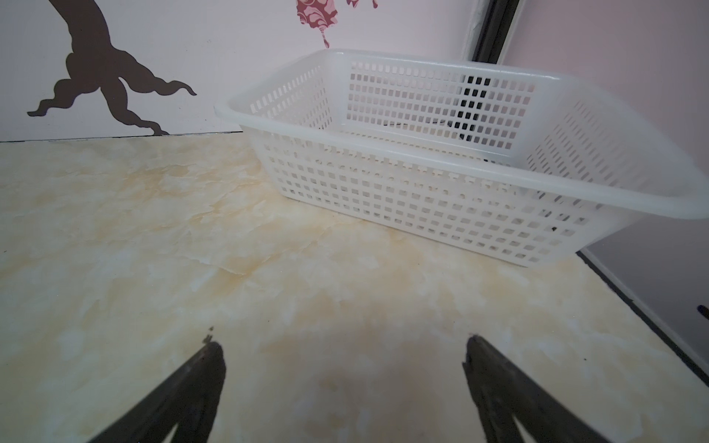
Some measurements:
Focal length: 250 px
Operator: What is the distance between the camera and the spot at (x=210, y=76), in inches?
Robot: 16.5 inches
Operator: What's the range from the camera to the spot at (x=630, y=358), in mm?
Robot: 180 millimetres
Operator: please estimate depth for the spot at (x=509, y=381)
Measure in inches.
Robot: 3.0 inches
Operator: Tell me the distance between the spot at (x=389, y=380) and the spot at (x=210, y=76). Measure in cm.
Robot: 48.5 centimetres
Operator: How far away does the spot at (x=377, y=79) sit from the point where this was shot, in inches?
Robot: 15.3 inches
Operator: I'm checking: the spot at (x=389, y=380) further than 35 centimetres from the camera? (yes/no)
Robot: no
